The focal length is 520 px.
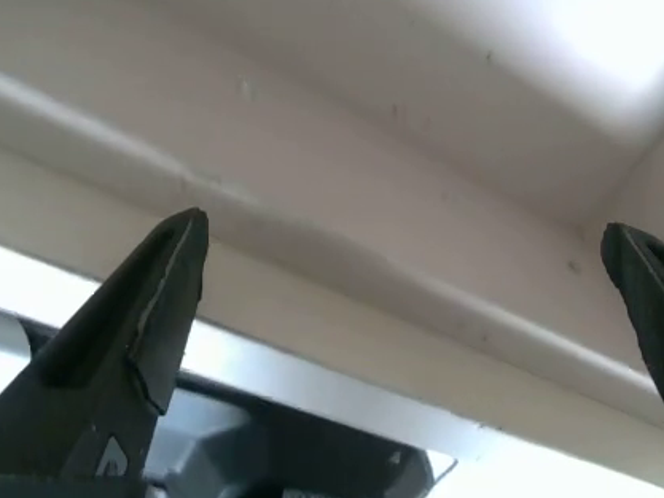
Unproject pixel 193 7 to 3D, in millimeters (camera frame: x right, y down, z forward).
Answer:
(-62, -110, 239)

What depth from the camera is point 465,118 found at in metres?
0.269

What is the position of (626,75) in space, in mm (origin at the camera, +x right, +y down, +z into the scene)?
(154, -91, 258)

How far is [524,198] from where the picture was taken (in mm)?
289

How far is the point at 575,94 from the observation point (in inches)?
10.43

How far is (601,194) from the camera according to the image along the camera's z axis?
292mm

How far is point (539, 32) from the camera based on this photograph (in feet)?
0.815

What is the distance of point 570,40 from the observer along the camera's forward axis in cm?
25.0

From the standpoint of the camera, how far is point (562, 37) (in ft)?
0.818

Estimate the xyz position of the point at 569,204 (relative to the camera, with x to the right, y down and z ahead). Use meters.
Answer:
(0.139, -0.026, 0.293)

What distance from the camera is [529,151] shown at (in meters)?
0.280

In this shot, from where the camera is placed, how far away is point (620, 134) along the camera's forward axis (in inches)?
10.83
